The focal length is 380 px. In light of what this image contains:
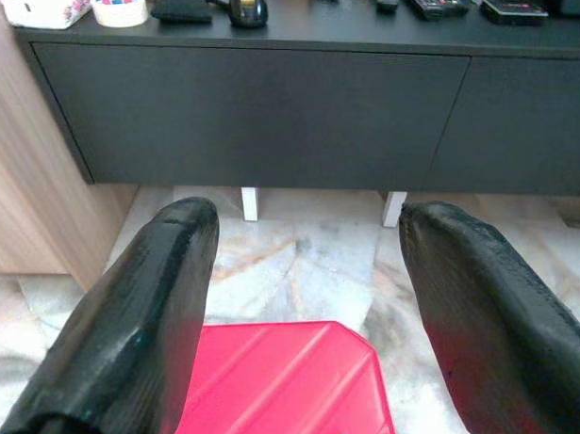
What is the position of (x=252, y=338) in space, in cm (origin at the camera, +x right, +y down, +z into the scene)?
(-3.9, 12.7, 39.8)

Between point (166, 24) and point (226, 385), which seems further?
point (166, 24)

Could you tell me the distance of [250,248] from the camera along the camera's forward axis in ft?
3.42

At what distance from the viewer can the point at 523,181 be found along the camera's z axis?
85.6 cm

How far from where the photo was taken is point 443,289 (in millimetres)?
78

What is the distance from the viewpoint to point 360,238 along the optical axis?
1068 mm

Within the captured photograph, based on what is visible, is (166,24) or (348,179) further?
(348,179)

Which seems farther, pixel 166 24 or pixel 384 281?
pixel 384 281

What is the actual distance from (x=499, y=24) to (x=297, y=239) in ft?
2.20

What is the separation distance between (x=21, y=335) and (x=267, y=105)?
73.9cm

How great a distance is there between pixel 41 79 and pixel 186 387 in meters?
0.80

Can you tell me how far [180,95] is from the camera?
714 millimetres

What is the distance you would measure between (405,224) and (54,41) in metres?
0.75

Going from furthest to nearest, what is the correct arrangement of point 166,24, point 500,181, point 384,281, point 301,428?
point 384,281, point 500,181, point 166,24, point 301,428

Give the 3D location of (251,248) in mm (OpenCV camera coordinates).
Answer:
(-105, 86, 1041)

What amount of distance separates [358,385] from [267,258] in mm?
665

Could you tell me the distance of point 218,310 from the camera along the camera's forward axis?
0.90 meters

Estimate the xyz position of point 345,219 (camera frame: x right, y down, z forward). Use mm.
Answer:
(163, 10, 1116)

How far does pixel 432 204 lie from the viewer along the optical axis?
9.0cm

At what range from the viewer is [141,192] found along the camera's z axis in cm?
116.6

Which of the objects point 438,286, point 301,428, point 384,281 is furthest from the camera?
point 384,281

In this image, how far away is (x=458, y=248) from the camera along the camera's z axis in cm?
7.3

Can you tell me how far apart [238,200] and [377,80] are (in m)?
0.60
